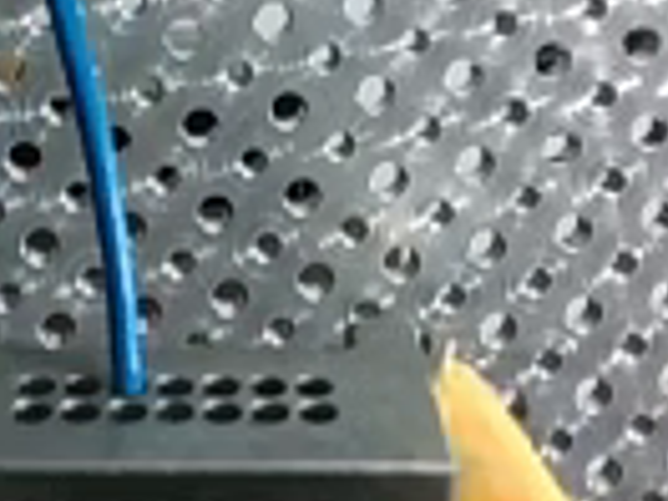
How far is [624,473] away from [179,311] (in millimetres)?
114

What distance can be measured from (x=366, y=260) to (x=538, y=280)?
1.64 inches

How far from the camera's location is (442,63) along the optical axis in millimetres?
343

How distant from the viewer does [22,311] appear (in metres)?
0.34

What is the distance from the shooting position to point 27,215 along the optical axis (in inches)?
13.15

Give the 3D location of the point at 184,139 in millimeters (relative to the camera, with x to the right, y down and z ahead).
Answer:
(-33, -25, 337)

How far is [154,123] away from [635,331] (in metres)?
0.12

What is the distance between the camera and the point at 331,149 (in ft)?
1.14

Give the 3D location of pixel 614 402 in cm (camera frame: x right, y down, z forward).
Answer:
(6.5, 3.5, 37.1)

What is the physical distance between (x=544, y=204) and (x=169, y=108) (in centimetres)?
8.9

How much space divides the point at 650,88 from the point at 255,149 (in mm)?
90

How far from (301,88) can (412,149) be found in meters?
0.03

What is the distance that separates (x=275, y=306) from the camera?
13.77 inches

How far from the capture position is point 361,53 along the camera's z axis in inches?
13.34

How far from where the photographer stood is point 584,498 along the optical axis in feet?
1.23

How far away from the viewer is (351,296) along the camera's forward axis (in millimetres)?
353

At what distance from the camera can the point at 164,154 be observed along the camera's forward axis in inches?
13.24

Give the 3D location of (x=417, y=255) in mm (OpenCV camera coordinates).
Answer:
(19, 1, 354)
